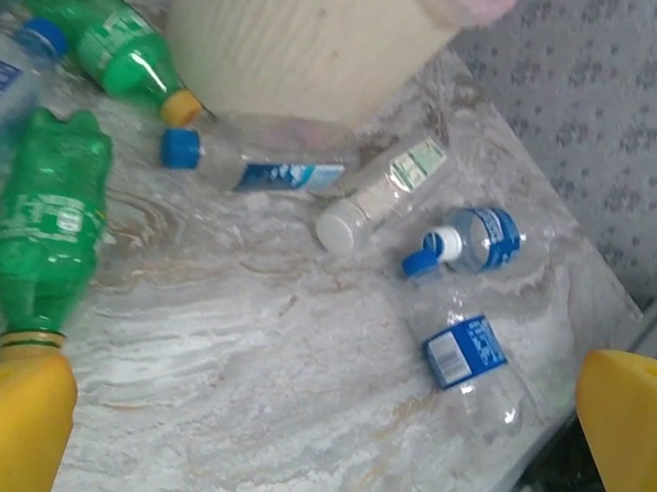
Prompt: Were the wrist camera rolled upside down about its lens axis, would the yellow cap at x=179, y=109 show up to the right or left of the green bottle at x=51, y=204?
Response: left

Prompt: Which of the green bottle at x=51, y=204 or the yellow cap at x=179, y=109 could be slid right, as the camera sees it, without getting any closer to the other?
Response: the yellow cap

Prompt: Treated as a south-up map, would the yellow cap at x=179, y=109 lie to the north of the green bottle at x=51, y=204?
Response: no

